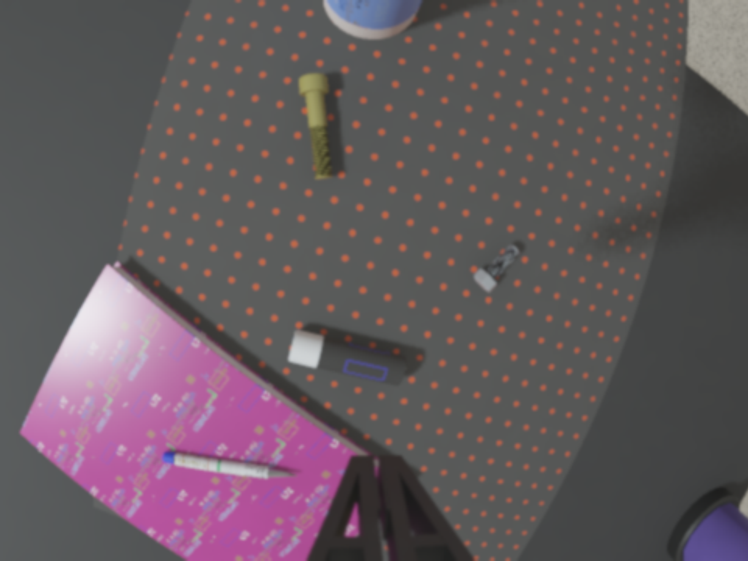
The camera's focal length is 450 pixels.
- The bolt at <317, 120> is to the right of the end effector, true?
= no
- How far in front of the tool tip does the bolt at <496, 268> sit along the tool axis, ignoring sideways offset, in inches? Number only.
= 6.1
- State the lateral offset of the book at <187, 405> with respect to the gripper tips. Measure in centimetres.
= 10.0 left
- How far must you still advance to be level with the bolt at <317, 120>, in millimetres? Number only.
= 151
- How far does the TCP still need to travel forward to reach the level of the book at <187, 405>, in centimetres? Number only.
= 14.5
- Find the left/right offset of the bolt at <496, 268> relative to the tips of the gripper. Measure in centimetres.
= 8.1 right
